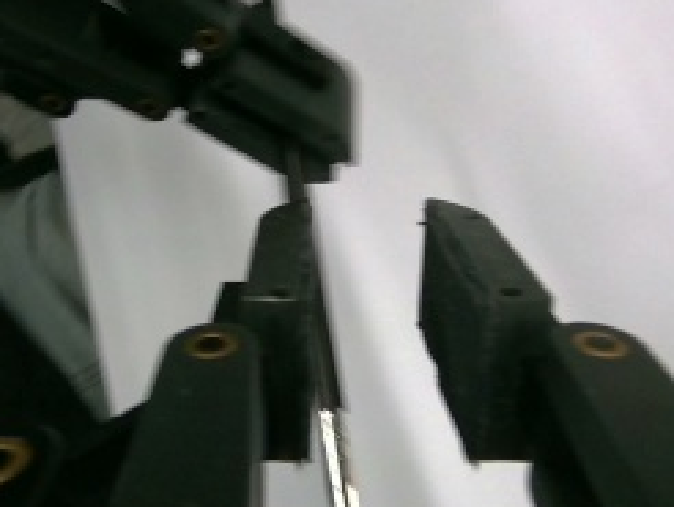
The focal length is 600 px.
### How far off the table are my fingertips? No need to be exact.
The tips are 10 cm up.

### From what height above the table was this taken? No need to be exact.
It's 21 cm up.

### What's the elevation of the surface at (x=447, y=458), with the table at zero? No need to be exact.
Its height is 0 cm.

